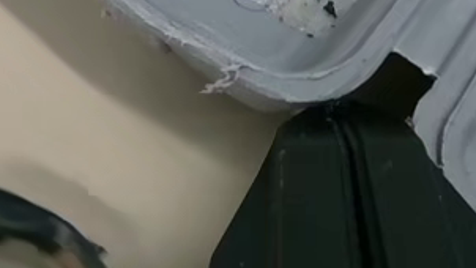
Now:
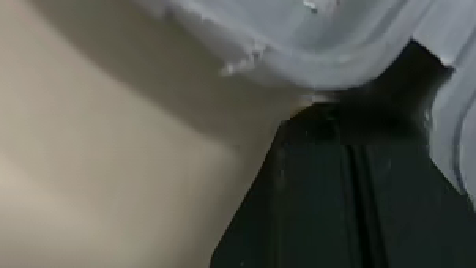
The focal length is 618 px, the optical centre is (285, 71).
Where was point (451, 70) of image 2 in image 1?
moved
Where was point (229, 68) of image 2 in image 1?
moved
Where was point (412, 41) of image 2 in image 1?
moved
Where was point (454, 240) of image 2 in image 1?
on the gripper
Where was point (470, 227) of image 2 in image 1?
on the gripper
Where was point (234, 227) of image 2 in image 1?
on the gripper
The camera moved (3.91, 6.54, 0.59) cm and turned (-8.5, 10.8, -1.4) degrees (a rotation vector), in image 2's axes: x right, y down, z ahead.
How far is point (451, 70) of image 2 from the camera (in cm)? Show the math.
In image 1: it moved, so can't triangulate
Estimated depth: about 8.7 cm
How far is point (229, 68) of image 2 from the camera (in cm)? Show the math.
In image 1: it moved, so can't triangulate
Estimated depth: about 8.7 cm
